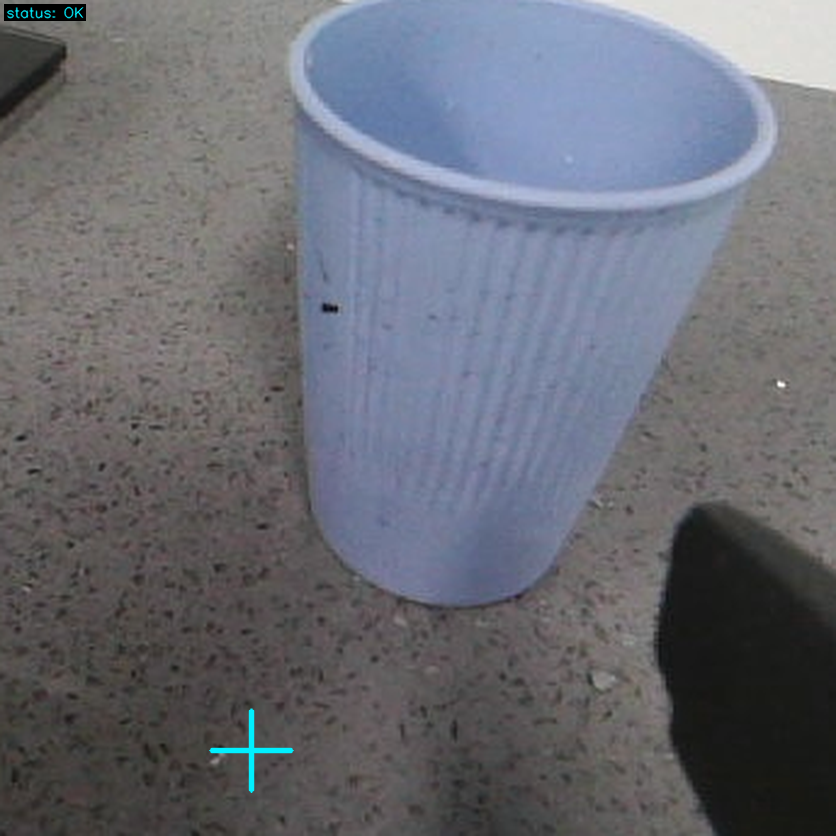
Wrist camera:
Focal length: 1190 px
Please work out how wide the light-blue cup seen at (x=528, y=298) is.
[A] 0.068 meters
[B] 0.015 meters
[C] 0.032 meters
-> A
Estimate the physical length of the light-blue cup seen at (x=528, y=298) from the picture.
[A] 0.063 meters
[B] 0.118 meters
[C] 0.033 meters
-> B
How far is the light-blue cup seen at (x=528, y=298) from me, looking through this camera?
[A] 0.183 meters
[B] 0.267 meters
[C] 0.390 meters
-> A
